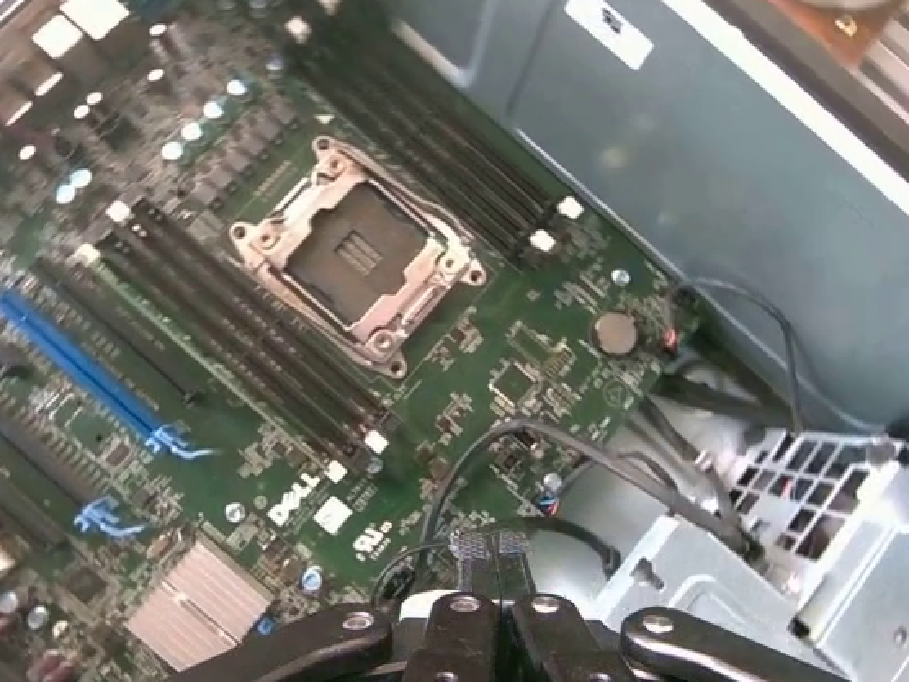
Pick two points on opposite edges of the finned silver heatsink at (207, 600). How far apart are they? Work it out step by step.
Real span ≈ 4.6 cm
Endpoints: (158, 656), (238, 567)
Apparent span = √((238 − 158)² + (656 − 567)²) = 120 px
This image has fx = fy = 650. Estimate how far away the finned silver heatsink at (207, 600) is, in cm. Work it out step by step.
Depth = focal length × real span / apparent span = 650 × 4.6 / 120 = 24.9 cm
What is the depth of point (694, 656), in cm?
9.3
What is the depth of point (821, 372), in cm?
28.5
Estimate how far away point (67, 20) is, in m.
0.267
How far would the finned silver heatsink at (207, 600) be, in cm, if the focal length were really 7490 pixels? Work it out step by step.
Depth = focal length × real span / apparent span = 7490 × 4.6 / 120 = 287.1 cm
